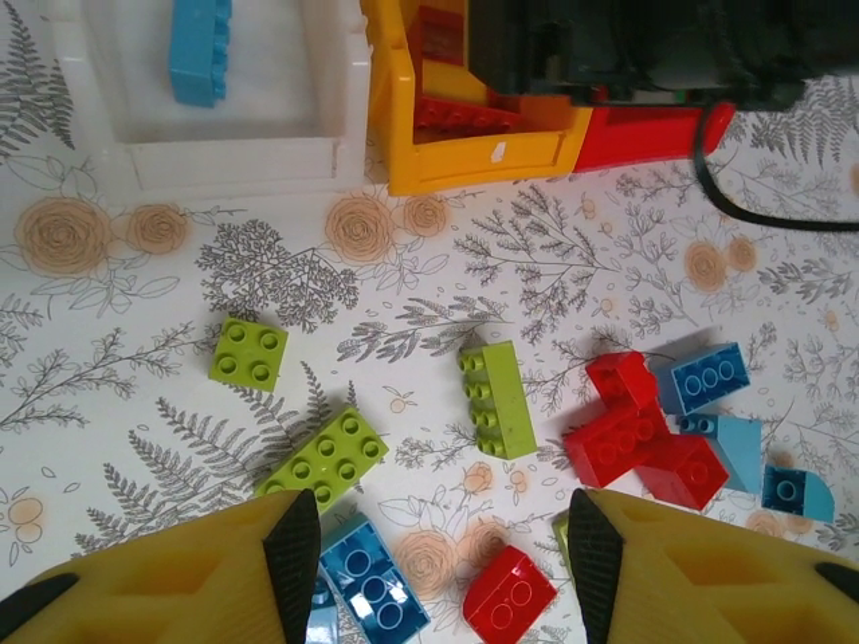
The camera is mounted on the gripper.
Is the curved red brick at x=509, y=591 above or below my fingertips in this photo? Below.
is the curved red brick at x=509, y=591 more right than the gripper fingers Yes.
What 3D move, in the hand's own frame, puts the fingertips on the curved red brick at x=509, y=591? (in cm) Right 3.9 centimetres, down 18.5 centimetres and forward 12.3 centimetres.
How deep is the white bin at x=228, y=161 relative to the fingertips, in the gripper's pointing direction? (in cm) About 18.3 centimetres.
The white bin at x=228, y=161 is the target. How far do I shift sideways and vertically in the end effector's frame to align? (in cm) Left 9.9 centimetres and up 3.3 centimetres.
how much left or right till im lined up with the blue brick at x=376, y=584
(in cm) Left 3.1 centimetres.
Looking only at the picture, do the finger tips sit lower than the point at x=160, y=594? No.
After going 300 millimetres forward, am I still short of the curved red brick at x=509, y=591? No.
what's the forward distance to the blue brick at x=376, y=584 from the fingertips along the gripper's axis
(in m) About 0.109 metres.
